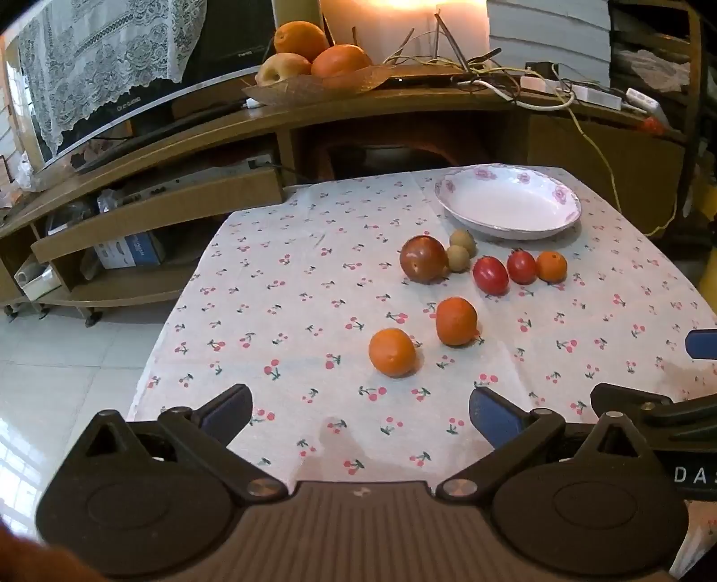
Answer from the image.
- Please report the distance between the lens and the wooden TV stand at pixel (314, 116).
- 41.6 centimetres
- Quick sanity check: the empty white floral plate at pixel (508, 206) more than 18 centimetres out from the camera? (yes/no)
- yes
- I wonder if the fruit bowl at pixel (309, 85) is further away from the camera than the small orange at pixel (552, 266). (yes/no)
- yes
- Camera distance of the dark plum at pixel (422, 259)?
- 29.1 centimetres
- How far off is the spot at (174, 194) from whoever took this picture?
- 46.6 centimetres
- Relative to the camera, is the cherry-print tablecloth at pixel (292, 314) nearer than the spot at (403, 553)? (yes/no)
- no
